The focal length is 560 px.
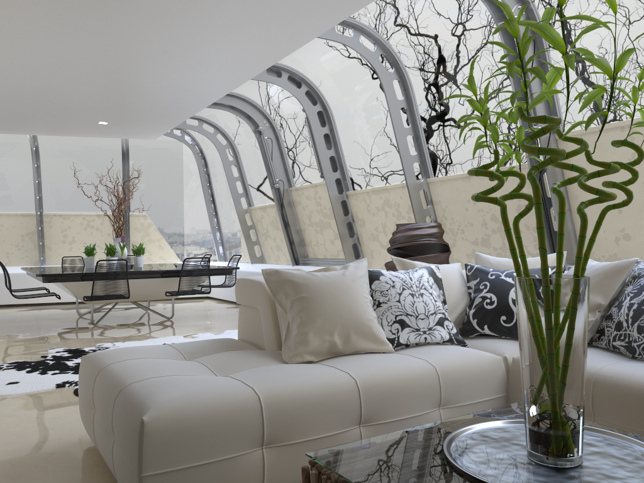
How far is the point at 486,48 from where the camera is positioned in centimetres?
494

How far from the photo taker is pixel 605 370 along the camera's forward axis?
8.13 ft

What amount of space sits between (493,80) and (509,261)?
6.89 ft

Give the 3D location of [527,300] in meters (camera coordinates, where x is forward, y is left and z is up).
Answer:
(1.55, -0.57, -0.17)

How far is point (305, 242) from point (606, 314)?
5.98 m

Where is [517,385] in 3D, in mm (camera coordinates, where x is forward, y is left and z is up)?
(2808, -983, -724)

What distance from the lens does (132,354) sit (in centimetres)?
287

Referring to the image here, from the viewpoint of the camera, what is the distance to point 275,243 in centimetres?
950

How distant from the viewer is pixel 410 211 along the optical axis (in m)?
6.36

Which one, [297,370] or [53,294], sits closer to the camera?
[297,370]

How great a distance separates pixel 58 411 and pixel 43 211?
26.1 ft

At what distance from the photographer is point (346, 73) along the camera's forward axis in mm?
6468

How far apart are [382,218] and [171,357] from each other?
429cm

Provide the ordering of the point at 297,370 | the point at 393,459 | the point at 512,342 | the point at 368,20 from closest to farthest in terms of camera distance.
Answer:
the point at 393,459 → the point at 297,370 → the point at 512,342 → the point at 368,20

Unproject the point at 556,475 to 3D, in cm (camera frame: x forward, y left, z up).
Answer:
(147, -62, -62)

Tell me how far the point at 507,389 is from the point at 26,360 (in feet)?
14.6

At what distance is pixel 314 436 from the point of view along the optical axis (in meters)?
2.24

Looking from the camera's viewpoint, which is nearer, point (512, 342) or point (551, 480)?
point (551, 480)

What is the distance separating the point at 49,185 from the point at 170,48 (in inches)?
253

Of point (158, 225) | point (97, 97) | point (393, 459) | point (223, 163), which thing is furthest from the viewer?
point (158, 225)

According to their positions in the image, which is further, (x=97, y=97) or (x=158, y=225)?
(x=158, y=225)

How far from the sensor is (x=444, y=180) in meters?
5.76

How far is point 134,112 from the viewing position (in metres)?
7.64
